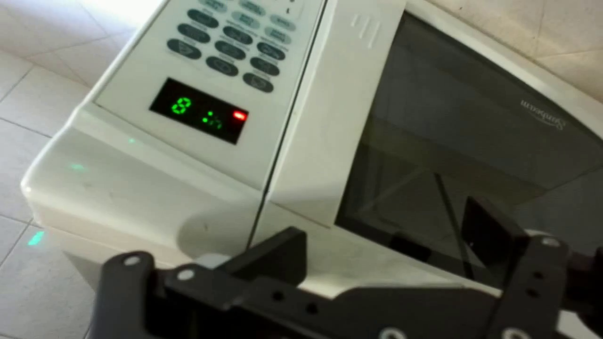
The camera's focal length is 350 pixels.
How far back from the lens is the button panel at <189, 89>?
approx. 15.2 centimetres
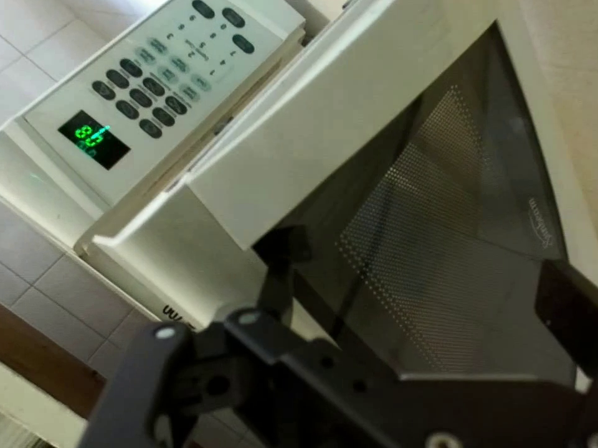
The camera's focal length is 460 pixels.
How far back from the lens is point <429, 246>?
approx. 19.5 centimetres
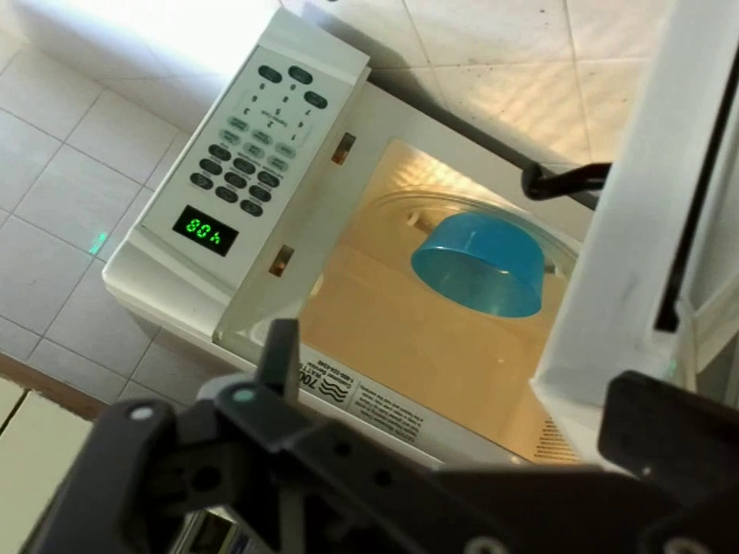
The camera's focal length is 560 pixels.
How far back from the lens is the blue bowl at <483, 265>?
approx. 47.2 centimetres
